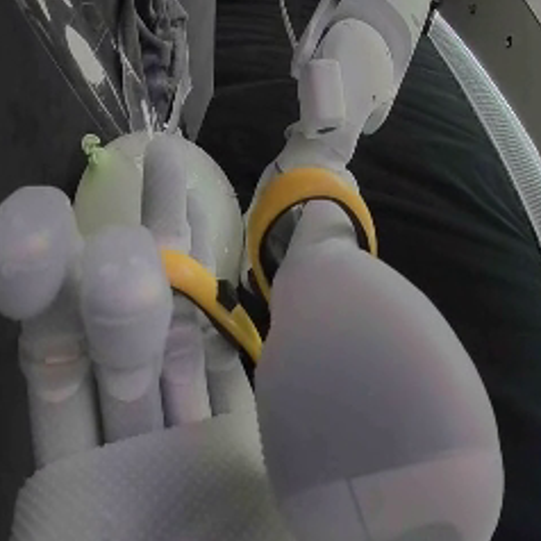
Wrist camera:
farther from camera: the surface at (226, 17) or the surface at (471, 337)?
=> It would be the surface at (226, 17).
Between the surface at (489, 132) and the balloon at (114, 196), which is nearer the lens?
=> Pretty sure it's the balloon at (114, 196).
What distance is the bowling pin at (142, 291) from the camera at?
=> I can't spot any bowling pin.
